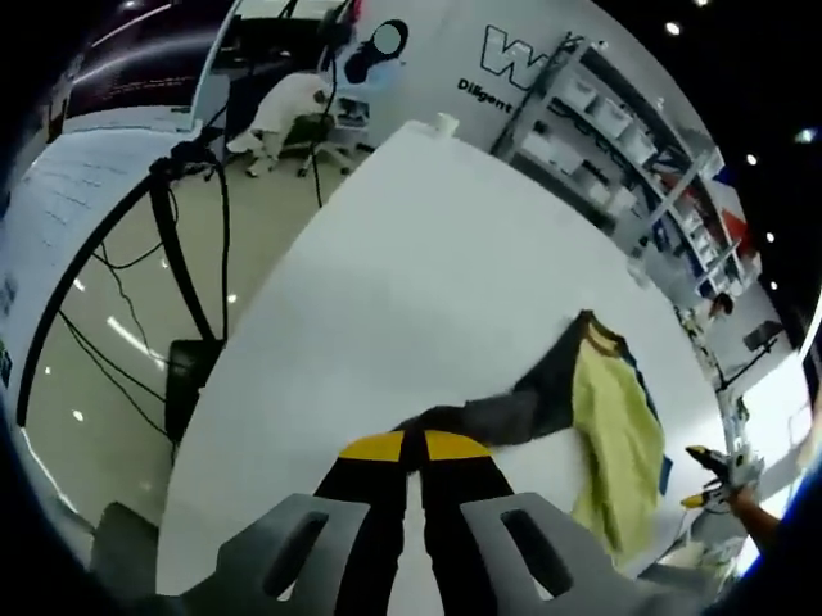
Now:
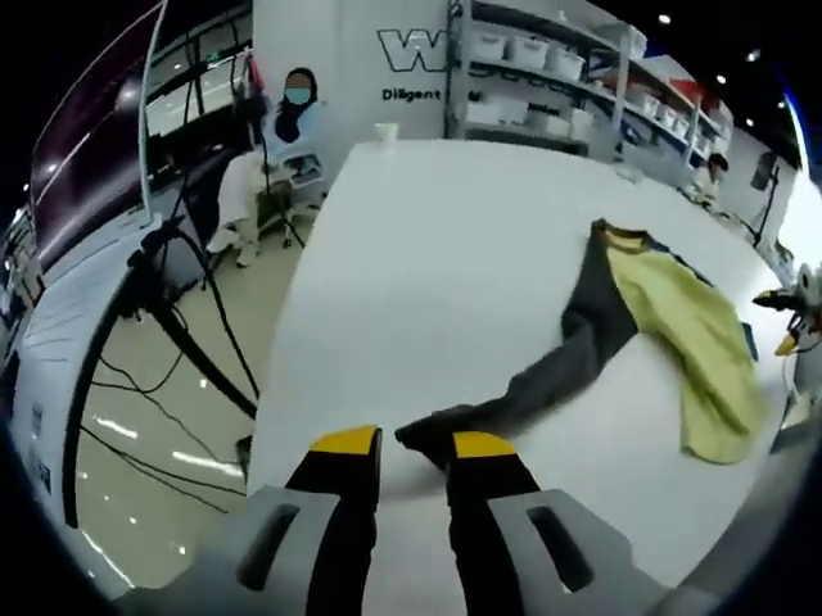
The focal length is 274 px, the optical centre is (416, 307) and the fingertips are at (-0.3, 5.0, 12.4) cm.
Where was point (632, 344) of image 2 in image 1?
[562, 433]
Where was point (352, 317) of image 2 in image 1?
[337, 299]
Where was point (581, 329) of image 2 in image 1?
[528, 390]
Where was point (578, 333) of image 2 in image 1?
[525, 391]
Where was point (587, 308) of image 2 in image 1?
[541, 383]
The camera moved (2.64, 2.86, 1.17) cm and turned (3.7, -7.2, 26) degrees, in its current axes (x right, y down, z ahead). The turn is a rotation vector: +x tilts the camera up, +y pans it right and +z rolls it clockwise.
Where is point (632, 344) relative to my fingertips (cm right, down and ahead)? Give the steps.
Same point in image 1: (562, 433)
Lens distortion: too large to triangulate
Depth by eye ≈ 22.1 cm
Right of the camera ≈ 22.9 cm
Down from the camera ≈ 3.9 cm
Offset = (right, down, depth) - fingertips = (22.9, 3.9, 22.1) - (-0.3, 5.0, 12.4) = (23.2, -1.1, 9.7) cm
Between the fingers? no
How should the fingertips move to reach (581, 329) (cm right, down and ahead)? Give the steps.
Same point in image 1: (528, 390)
Lens distortion: too large to triangulate
Depth by eye ≈ 22.1 cm
Right of the camera ≈ 15.3 cm
Down from the camera ≈ 2.0 cm
Offset = (right, down, depth) - fingertips = (15.3, 2.0, 22.1) - (-0.3, 5.0, 12.4) = (15.6, -3.0, 9.7) cm
Between the fingers? no
